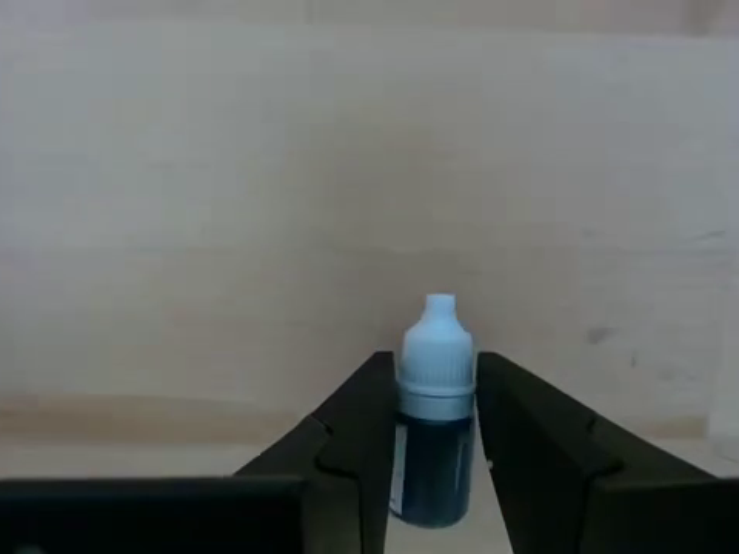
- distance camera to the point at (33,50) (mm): 106
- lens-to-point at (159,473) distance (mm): 126
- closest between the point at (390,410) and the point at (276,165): point at (390,410)
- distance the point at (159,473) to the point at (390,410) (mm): 74
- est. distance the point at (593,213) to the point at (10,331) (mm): 138
